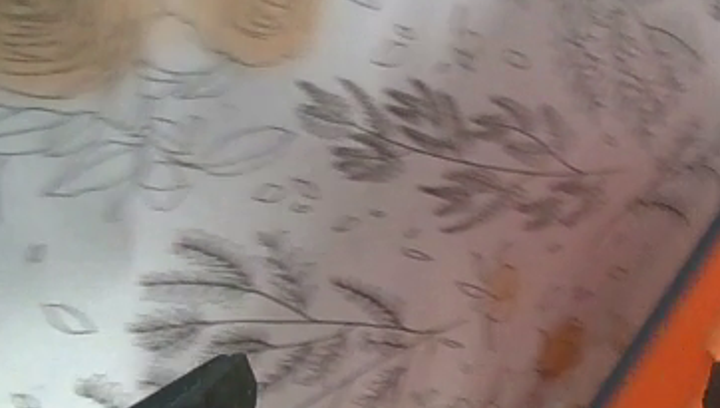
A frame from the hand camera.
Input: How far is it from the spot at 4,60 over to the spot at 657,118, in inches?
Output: 7.2 in.
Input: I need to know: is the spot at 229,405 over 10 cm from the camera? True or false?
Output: True.
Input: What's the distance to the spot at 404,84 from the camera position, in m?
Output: 0.203 m.
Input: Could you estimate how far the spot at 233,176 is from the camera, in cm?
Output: 18.5 cm.
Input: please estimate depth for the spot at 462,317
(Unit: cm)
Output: 23.2 cm.
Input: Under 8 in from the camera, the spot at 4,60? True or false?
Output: True.
